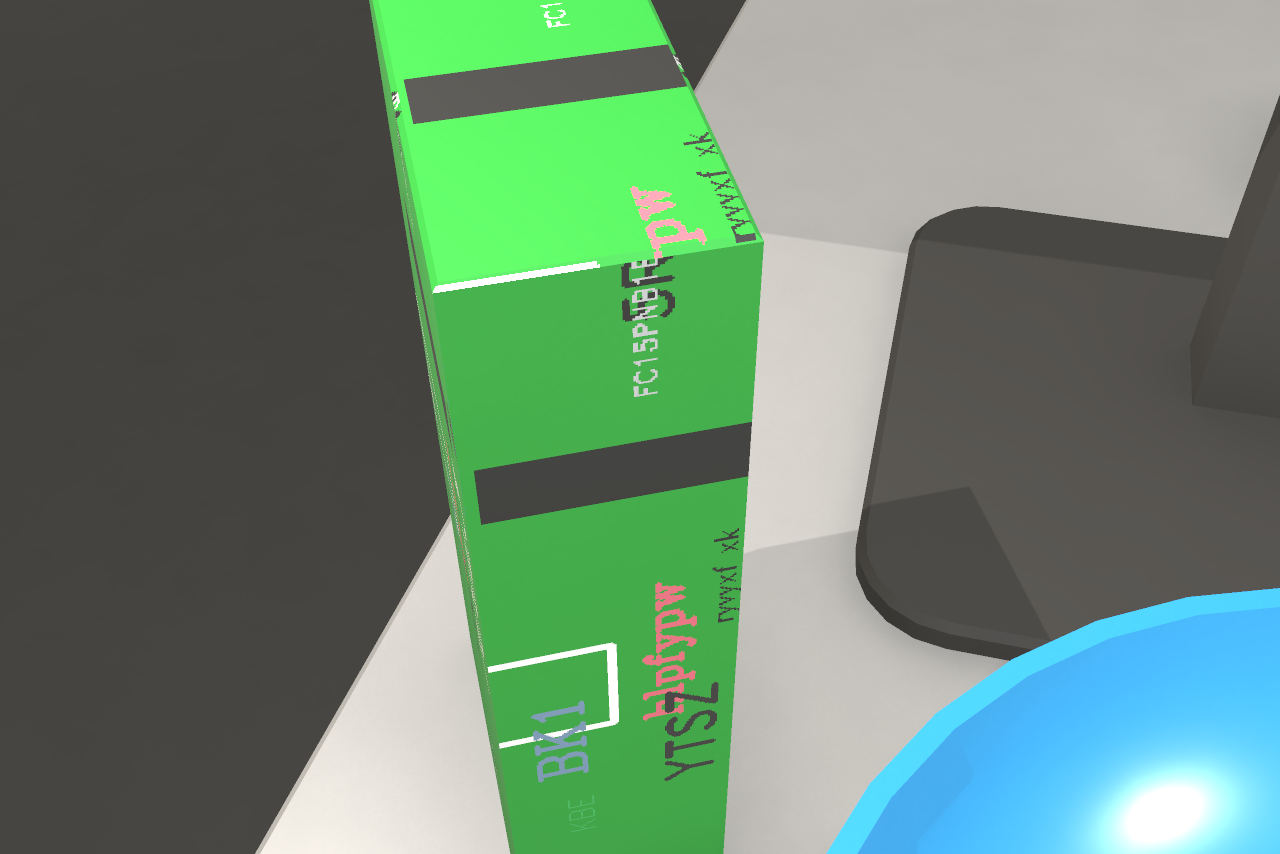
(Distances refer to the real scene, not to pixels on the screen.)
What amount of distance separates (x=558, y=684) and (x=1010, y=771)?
70 millimetres

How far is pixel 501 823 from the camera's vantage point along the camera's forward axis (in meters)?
0.319

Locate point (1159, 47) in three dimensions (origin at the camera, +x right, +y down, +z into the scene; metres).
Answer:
(0.194, -0.142, 0.539)

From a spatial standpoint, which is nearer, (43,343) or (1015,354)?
(1015,354)

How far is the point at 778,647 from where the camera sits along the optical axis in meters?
0.351

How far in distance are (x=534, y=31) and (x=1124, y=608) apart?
220mm

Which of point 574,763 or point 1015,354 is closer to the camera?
point 574,763

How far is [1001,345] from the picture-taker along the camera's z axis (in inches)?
16.18

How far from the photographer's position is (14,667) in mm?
1271

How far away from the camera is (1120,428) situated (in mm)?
388

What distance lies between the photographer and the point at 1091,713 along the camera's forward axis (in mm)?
188

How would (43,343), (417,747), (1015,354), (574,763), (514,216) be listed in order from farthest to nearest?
(43,343), (1015,354), (417,747), (574,763), (514,216)

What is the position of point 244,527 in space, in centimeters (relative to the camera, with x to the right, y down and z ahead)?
(-37.9, 9.6, 138.1)

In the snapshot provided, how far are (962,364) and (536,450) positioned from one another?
0.246 m

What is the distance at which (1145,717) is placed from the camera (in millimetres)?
191

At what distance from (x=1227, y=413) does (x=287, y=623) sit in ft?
3.423

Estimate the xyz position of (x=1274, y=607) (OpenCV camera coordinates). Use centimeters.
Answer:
(8.3, 2.4, 19.0)

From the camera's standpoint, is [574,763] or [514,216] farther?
[574,763]

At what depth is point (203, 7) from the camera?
6.753ft

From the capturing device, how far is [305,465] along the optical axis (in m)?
1.436

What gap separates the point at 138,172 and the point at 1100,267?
1569 mm

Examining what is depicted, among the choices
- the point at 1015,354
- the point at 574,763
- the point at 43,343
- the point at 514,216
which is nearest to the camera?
the point at 514,216

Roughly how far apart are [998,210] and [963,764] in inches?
12.00
